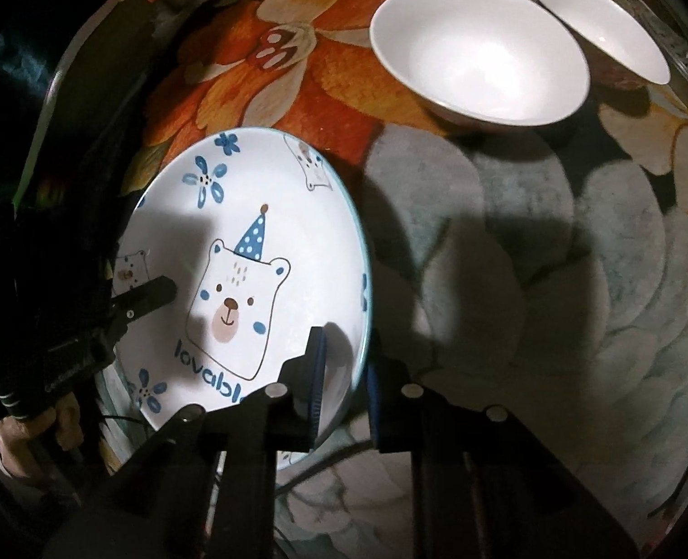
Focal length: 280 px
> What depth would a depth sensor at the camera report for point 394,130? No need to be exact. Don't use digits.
One hundred thirty-seven millimetres
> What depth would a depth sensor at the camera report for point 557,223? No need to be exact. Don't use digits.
One hundred ten millimetres
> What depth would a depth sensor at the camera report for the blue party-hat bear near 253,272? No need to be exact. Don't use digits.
One hundred forty-nine millimetres
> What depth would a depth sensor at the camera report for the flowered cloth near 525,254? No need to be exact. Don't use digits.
One hundred sixteen millimetres
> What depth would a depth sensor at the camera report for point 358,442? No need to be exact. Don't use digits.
One hundred thirty-eight millimetres
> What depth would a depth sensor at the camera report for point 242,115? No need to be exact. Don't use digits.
One hundred seventy-two millimetres
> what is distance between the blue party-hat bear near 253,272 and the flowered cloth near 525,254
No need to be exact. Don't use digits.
One hundred forty-four millimetres
